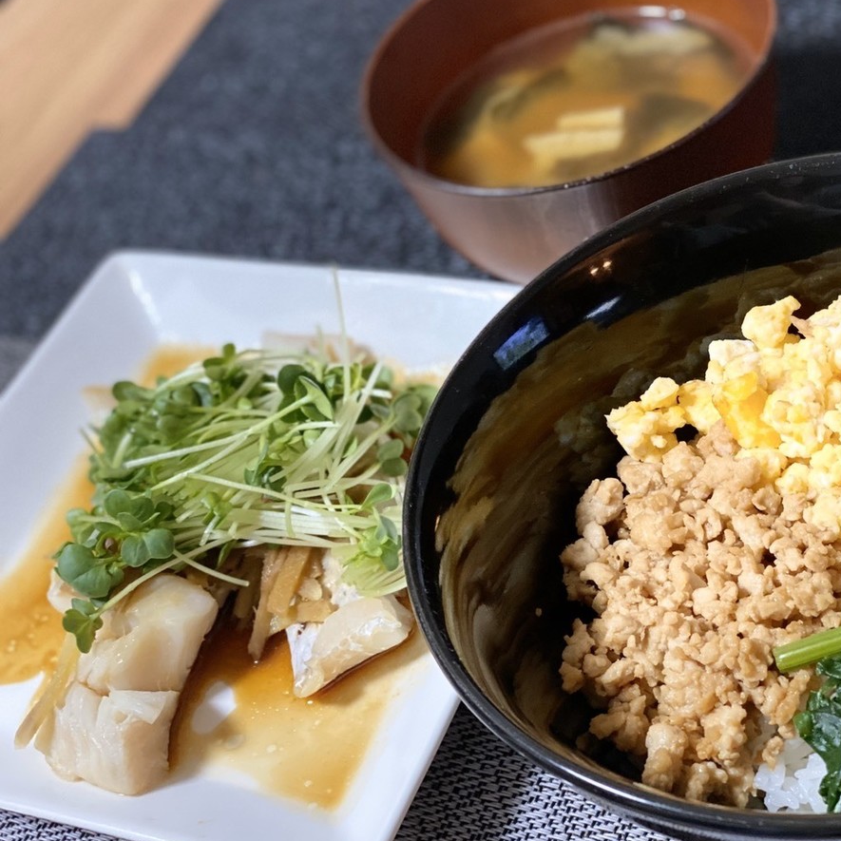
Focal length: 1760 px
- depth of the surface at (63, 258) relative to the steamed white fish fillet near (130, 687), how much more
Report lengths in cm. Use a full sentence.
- The depth offset of the surface at (63, 258) relative to the steamed white fish fillet near (130, 687) is 14.8cm.
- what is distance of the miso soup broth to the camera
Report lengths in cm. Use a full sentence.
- The miso soup broth lies at roughly 45.0cm from the camera.
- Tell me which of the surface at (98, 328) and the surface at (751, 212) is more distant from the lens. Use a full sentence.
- Of the surface at (98, 328) and the surface at (751, 212), the camera is farther from the surface at (98, 328).
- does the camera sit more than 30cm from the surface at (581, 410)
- yes
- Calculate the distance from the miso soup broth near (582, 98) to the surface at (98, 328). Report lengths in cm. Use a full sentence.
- The distance of the miso soup broth near (582, 98) from the surface at (98, 328) is about 13.9cm.
